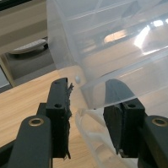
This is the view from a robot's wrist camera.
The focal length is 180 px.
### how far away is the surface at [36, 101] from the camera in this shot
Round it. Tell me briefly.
About 42 centimetres from the camera.

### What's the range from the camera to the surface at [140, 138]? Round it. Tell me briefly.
About 8 centimetres from the camera.

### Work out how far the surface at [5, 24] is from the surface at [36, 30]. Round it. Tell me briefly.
I'd say 23 centimetres.

